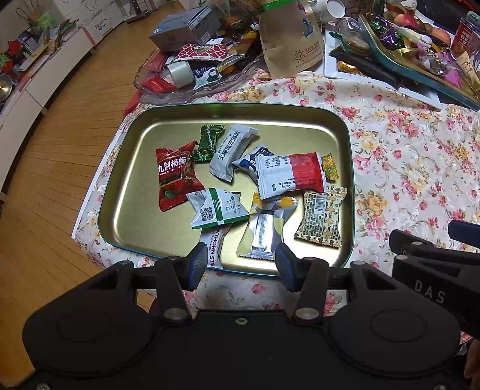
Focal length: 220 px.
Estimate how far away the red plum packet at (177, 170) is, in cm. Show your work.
True size ≈ 6.6 cm
Opposite edges: (175, 150), (182, 203)
Size in pixels = √((182 − 175)² + (203 − 150)²) = 53 px
Depth = focal length × true size ÷ size in pixels = 220 × 6.6 ÷ 53 = 27.4 cm
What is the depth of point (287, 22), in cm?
26.6
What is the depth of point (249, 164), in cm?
25.0
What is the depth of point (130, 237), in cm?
26.4
